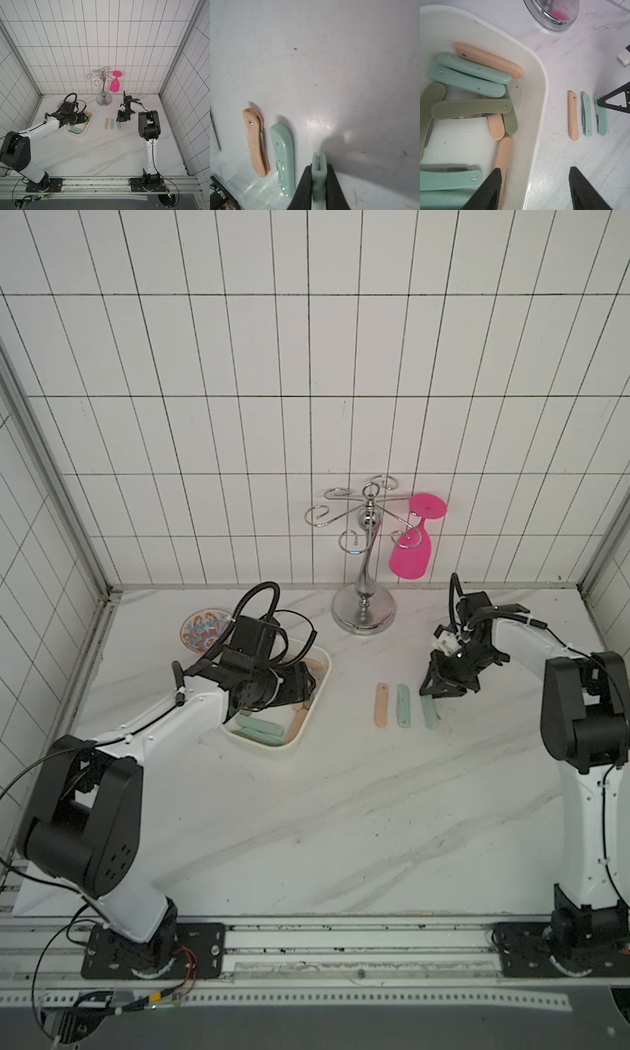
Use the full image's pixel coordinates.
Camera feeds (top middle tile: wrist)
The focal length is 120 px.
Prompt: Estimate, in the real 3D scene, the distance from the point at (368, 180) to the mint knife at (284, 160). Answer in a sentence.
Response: The actual distance between the point at (368, 180) and the mint knife at (284, 160) is close to 75 millimeters.

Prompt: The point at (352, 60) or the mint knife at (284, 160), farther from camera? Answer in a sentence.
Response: Depth comparison of the point at (352, 60) and the mint knife at (284, 160): the farther is the mint knife at (284, 160).

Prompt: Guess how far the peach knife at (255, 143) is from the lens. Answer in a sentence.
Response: The depth at the peach knife at (255, 143) is 137 millimeters.

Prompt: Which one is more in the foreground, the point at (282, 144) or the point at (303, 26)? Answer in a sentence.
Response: Between the point at (282, 144) and the point at (303, 26), the one more in the foreground is the point at (303, 26).

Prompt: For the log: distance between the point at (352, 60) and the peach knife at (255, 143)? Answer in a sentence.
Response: Going straight from the point at (352, 60) to the peach knife at (255, 143) covers 132 millimeters.

